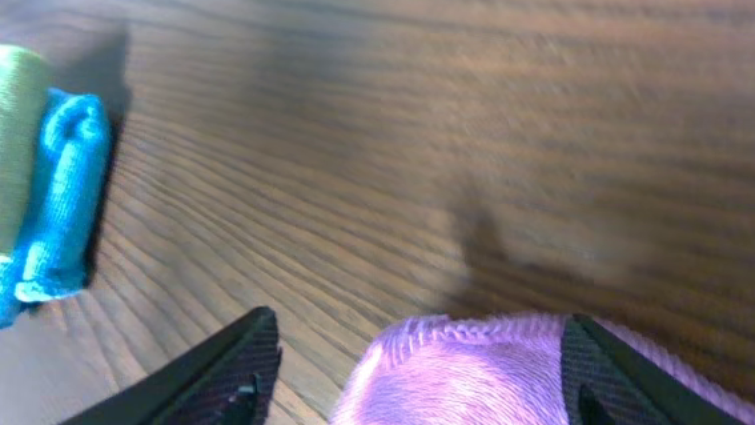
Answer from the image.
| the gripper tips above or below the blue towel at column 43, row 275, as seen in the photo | below |
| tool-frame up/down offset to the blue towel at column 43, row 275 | down 77 mm |
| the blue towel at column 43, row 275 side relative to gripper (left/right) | left |
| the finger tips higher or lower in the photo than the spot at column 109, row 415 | higher |
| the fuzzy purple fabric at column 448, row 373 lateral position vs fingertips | right 8 mm |
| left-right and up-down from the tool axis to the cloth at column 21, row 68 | left 240 mm, up 28 mm |
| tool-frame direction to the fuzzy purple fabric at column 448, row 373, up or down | down |
